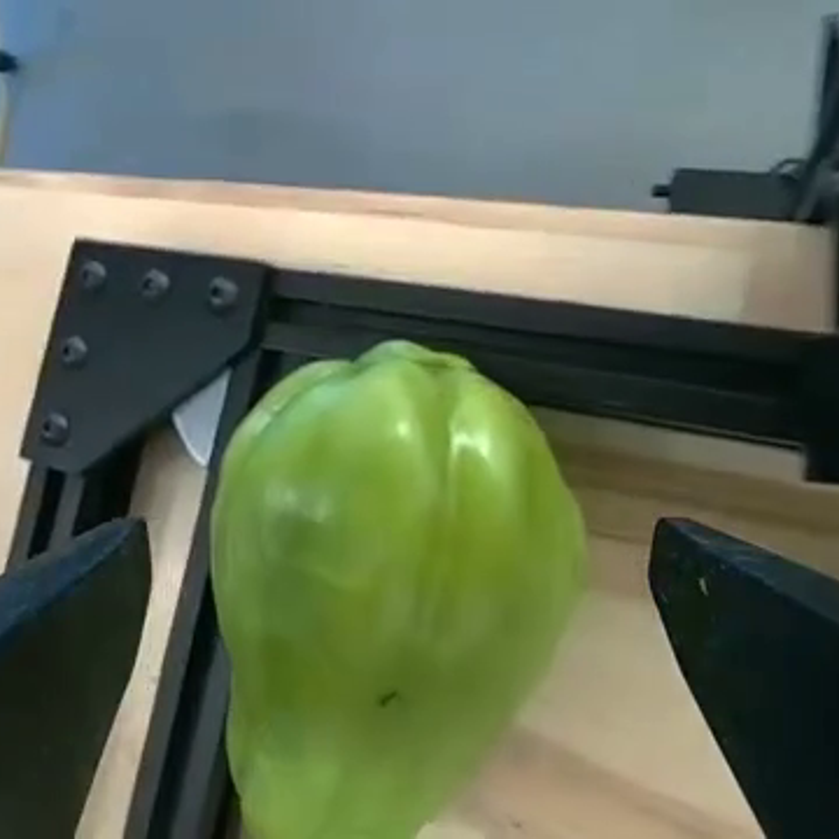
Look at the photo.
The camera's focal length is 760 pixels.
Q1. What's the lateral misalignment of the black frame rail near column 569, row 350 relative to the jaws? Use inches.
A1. Just about 1.5 inches right.

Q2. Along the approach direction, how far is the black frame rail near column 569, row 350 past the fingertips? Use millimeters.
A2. About 55 millimeters.

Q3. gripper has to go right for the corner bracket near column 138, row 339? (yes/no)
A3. No.

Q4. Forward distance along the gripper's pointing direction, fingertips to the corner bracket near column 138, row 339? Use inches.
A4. About 3.3 inches along the axis.

